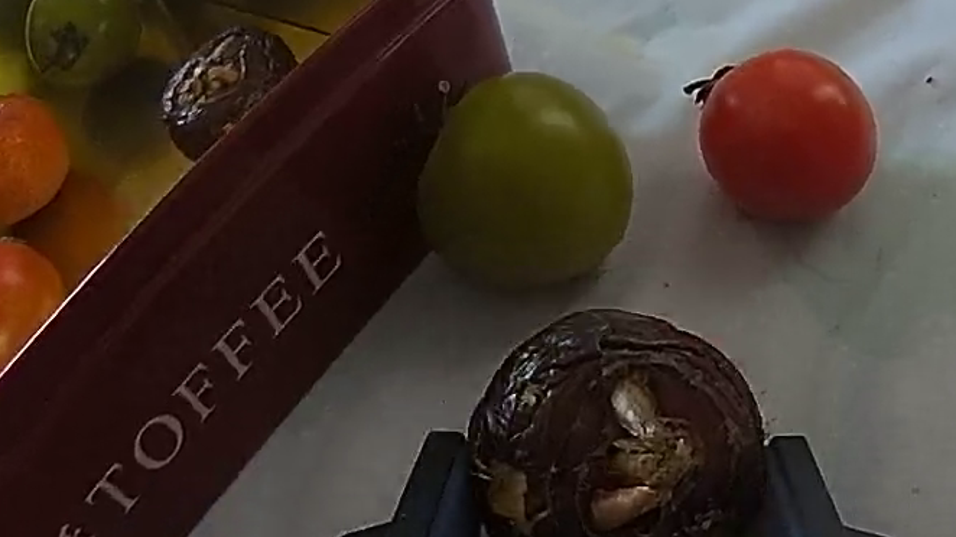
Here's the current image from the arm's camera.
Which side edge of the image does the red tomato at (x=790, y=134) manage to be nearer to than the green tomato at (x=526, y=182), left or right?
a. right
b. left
a

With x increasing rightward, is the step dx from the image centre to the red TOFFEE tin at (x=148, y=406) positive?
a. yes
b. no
b

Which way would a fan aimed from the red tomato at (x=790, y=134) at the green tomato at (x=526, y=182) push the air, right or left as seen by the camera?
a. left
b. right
a

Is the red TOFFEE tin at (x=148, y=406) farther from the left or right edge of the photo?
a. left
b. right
b

